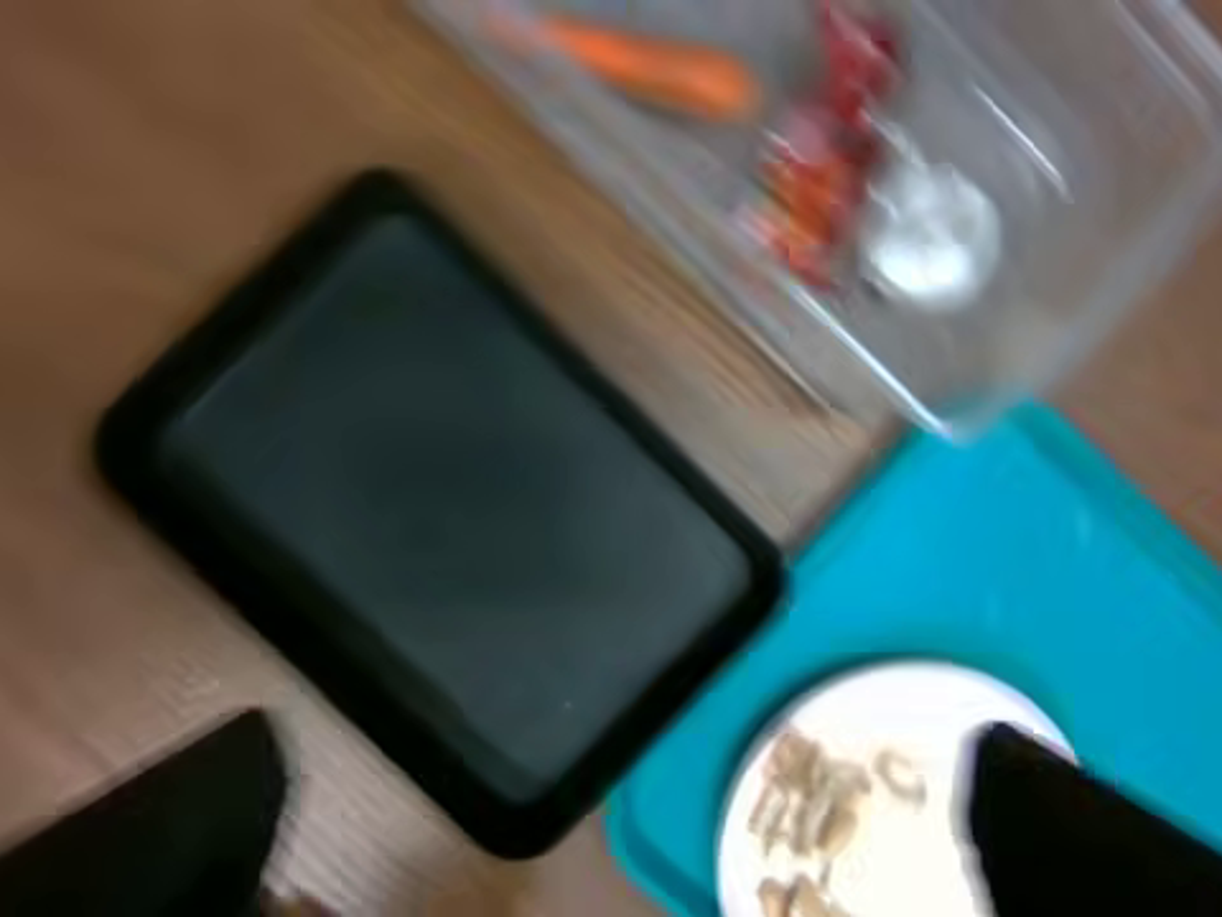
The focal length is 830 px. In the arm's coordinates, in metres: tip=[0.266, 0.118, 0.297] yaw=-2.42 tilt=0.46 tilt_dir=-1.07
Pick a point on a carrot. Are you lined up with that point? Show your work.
Carrot: at (686, 77)
Spot straight below the gripper: (559, 526)
Gap right in the picture ≈ 0.054 m
Gap up in the picture ≈ 0.201 m
Picture right, in the arm's axes = (cos(yaw), sin(yaw)) = (cos(-2.42), sin(-2.42)) = (-0.751, -0.661)
Picture up, in the arm's axes = (-sin(yaw), cos(yaw)) = (0.661, -0.751)
Move = gap right · picture right + gap up · picture up = 0.054 · (-0.751, -0.661) + 0.201 · (0.661, -0.751) = (0.092, -0.187) m
New position = tip + move = (0.266, 0.118) + (0.092, -0.187) = (0.358, -0.069) m
Length of the move = √(0.092² + (-0.187)²) = 0.208 m
Lined up (within 0.02 m)? 0.208 ≥ 0.02, so no
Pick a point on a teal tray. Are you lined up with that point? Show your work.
Teal tray: at (1001, 564)
Spot straight below the gripper: (559, 526)
Gap right in the picture ≈ 0.223 m
Gap up in the picture ≈ -0.020 m
Picture right, in the arm's axes = (cos(yaw), sin(yaw)) = (cos(-2.42), sin(-2.42)) = (-0.751, -0.661)
Picture up, in the arm's axes = (-sin(yaw), cos(yaw)) = (0.661, -0.751)
Move = gap right · picture right + gap up · picture up = 0.223 · (-0.751, -0.661) + (-0.020) · (0.661, -0.751) = (-0.181, -0.132) m
New position = tip + move = (0.266, 0.118) + (-0.181, -0.132) = (0.085, -0.014) m
Length of the move = √((-0.181)² + (-0.132)²) = 0.224 m
Lined up (within 0.02 m)? 0.224 ≥ 0.02, so no
